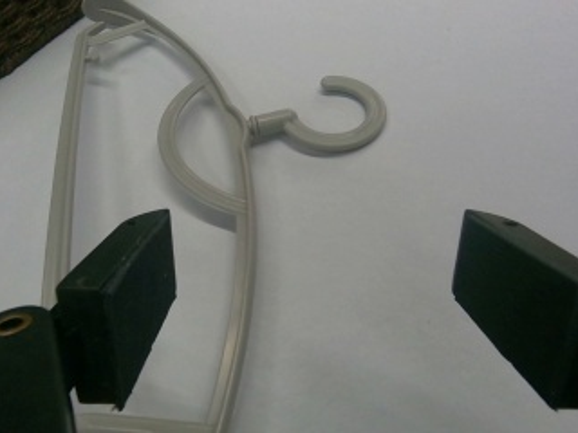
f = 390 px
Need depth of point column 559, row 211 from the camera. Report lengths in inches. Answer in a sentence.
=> Looking through the camera, point column 559, row 211 is about 7.6 inches away.
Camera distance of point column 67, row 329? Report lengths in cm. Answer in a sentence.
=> The distance between the lens and point column 67, row 329 is 6.6 centimeters.
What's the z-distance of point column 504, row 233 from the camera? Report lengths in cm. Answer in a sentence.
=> The z-distance from the camera to point column 504, row 233 is 8.6 centimeters.
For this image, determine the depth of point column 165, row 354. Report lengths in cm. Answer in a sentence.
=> The camera sees point column 165, row 354 at a depth of 17.2 centimeters.
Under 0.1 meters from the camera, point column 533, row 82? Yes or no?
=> No
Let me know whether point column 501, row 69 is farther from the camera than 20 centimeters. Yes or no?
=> Yes
